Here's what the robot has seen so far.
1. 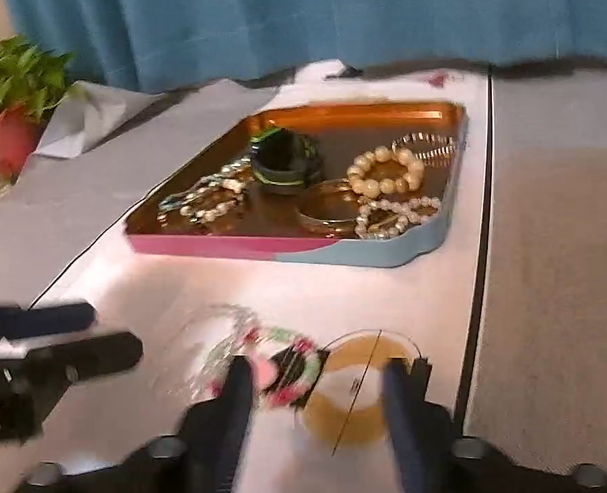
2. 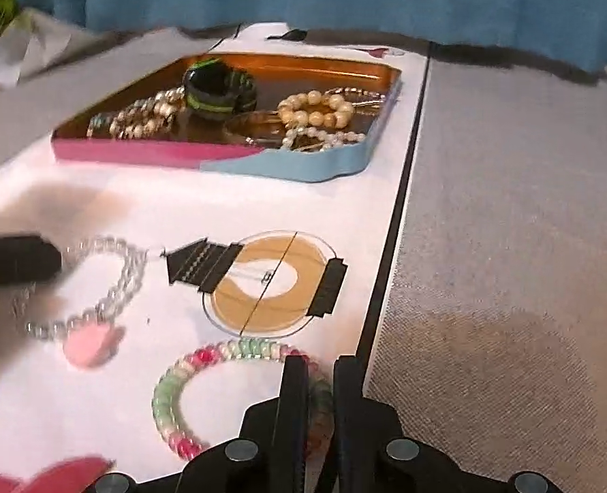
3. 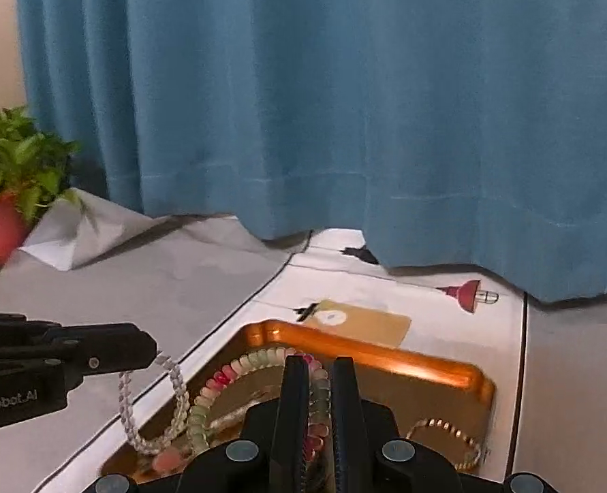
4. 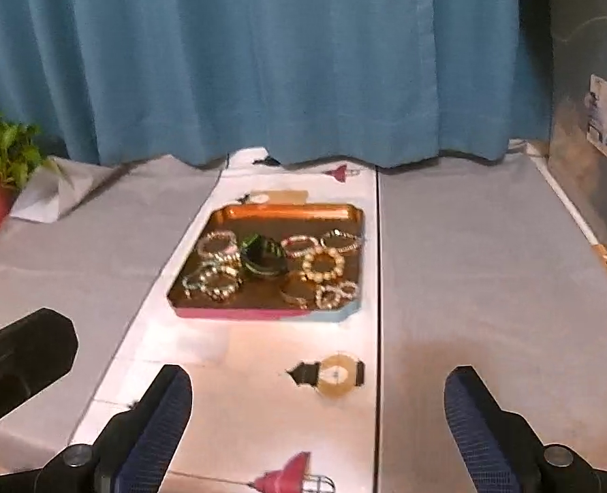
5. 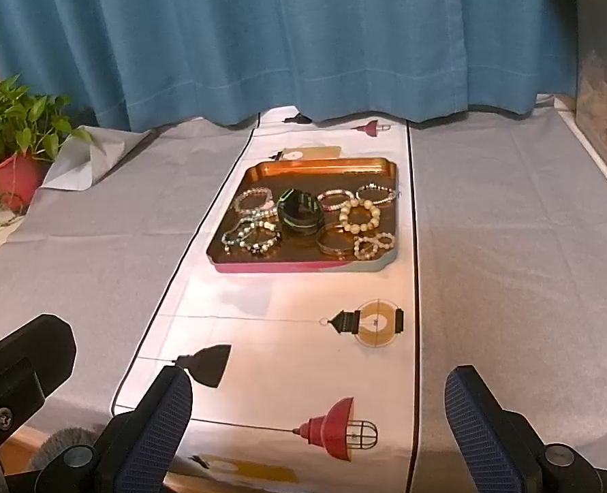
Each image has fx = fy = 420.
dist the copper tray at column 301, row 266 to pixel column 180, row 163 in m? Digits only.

0.441

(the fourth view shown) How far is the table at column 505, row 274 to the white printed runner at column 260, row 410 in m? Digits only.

0.358

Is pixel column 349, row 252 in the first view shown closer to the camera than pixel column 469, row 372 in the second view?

no

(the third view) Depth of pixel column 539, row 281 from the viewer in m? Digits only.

0.395

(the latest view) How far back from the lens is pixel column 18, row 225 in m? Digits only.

0.786

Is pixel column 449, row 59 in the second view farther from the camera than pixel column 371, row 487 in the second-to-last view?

yes

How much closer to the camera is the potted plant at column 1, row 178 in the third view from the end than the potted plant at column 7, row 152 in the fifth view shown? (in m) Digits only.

0.223

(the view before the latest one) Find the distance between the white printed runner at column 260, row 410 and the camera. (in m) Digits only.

0.396

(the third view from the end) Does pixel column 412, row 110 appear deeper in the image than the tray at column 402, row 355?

yes

